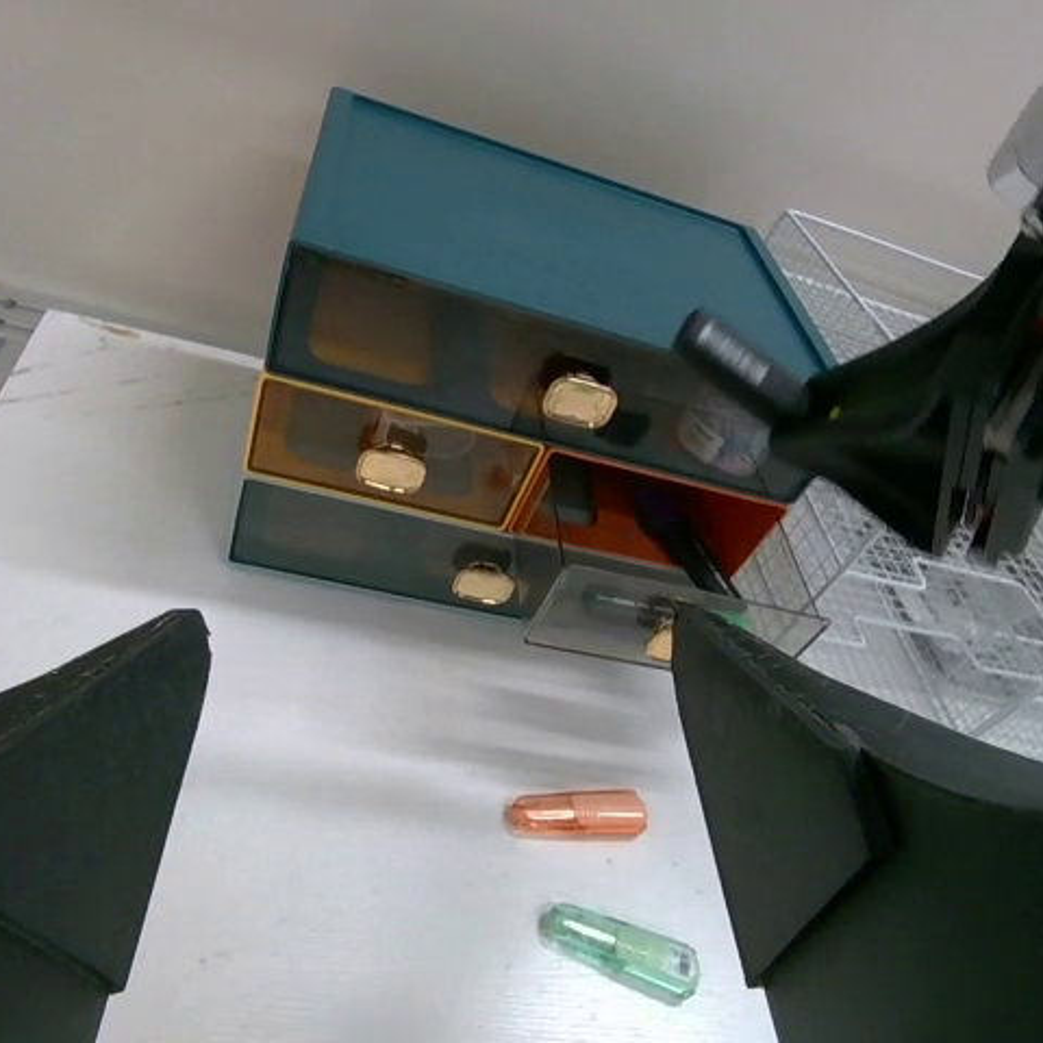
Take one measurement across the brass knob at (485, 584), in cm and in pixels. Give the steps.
Physical size: about 4.1 cm
Edges: (453, 584), (516, 584)
Size in the image = 516 - 453 = 63 px
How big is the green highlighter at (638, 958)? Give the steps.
Physical size: about 8.7 cm
Edges: (542, 917), (696, 983)
Size in the image = sqrt((696 - 542)^2 + (983 - 917)^2) = 168 px
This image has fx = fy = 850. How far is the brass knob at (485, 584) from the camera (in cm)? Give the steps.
Distance = focal length * physical size / size in the image = 850 * 4.1 / 63 = 55.3 cm
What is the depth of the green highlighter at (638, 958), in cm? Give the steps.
Distance = focal length * physical size / size in the image = 850 * 8.7 / 168 = 44.0 cm
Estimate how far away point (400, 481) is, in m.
0.487
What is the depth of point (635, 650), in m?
0.476
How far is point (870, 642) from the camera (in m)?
0.715
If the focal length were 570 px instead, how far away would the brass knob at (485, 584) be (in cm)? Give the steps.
Distance = focal length * physical size / size in the image = 570 * 4.1 / 63 = 37.1 cm
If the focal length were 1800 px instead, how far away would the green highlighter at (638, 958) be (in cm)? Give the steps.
Distance = focal length * physical size / size in the image = 1800 * 8.7 / 168 = 93.2 cm
